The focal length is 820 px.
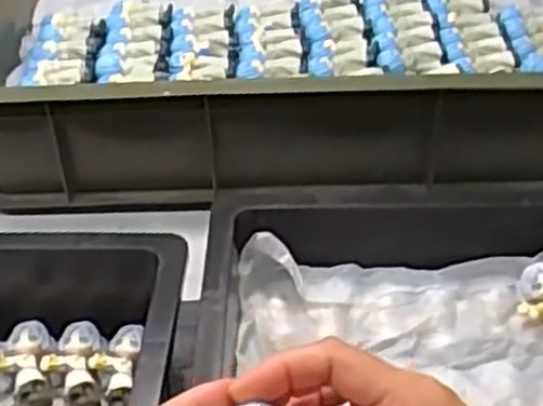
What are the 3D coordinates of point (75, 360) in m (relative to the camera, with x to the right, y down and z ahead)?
(-0.122, 0.097, 0.524)

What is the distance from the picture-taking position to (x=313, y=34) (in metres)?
0.72

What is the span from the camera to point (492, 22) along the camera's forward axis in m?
0.71

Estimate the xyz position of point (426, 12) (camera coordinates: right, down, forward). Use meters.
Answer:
(0.139, -0.171, 0.724)

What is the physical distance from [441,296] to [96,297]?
0.23 m

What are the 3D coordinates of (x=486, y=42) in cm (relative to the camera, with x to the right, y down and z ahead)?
(18.4, -13.7, 69.3)

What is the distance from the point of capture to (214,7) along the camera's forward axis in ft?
2.48

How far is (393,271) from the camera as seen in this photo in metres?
0.56

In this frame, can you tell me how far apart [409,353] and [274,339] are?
3.35 inches

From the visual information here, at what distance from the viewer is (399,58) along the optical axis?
68.1 centimetres

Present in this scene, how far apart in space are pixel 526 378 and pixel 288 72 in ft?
1.01

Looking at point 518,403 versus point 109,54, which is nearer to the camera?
point 518,403

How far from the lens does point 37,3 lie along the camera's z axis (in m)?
0.79

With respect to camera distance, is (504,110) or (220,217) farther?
(504,110)

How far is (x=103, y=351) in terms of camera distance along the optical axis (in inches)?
20.79

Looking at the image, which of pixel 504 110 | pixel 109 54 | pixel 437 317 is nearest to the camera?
pixel 437 317

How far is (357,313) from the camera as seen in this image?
54.7 cm

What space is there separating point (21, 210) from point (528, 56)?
43.5 cm

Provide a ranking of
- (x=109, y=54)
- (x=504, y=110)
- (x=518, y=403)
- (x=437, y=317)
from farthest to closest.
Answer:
(x=109, y=54)
(x=504, y=110)
(x=437, y=317)
(x=518, y=403)

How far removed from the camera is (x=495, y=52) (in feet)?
2.24

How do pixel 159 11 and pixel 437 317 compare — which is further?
pixel 159 11

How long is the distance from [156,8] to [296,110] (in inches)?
7.49

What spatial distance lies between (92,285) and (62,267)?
0.103 ft
